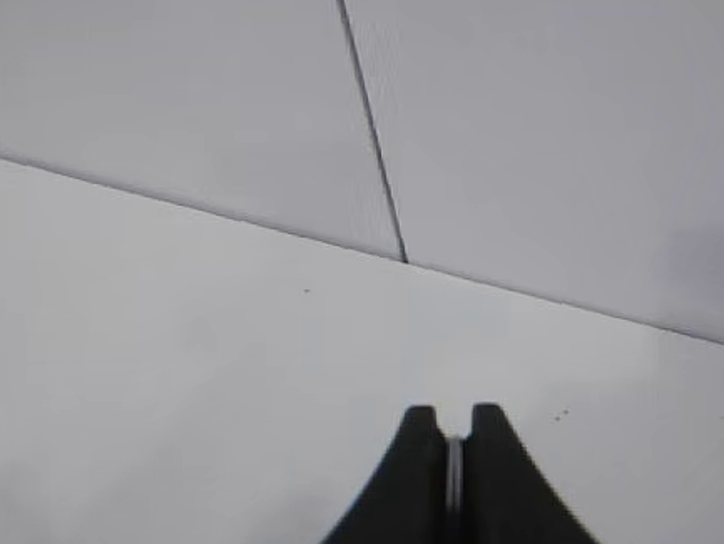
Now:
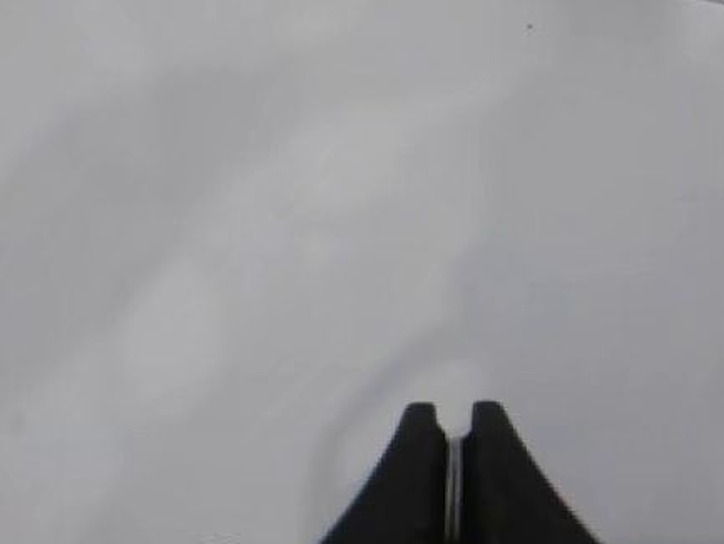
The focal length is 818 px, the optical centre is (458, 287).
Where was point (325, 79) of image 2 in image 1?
[123, 347]
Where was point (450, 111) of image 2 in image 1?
[246, 370]
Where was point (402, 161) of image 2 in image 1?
[204, 415]
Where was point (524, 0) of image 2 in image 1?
[302, 279]
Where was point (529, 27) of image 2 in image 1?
[308, 300]
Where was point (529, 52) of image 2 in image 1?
[310, 320]
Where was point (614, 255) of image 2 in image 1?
hidden
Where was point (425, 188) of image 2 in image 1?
[228, 437]
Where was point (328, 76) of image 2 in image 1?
[126, 344]
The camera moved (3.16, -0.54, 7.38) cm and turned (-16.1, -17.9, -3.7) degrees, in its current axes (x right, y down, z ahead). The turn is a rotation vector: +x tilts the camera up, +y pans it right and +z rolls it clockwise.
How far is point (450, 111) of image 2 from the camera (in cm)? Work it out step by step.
In image 1: (246, 370)
Lens distortion: small
With the camera's turn undone = (246, 370) rotated by (16.1, 17.9, 3.7) degrees = (509, 132)
Disparity in x = 509 − 450 = 59 px
Pixels from centre = 509 − 458 = 51 px
Depth = (focal length × move right − pixels from centre × move ahead) ÷ disparity = (818 × 3.16 − 51 × 7.38) ÷ 59 = (2584.88 − 376.38) ÷ 59 = 2208.5 ÷ 59 = 37.4 cm
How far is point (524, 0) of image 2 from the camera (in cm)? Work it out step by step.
In image 1: (302, 279)
Lens distortion: small
With the camera's turn undone = (302, 279) rotated by (16.1, 17.9, 3.7) degrees = (569, 40)
Disparity in x = 569 − 524 = 45 px
Pixels from centre = 569 − 458 = 111 px
Depth = (focal length × move right − pixels from centre × move ahead) ÷ disparity = (818 × 3.16 − 111 × 7.38) ÷ 45 = (2584.88 − 819.18) ÷ 45 = 1765.7 ÷ 45 = 39.2 cm
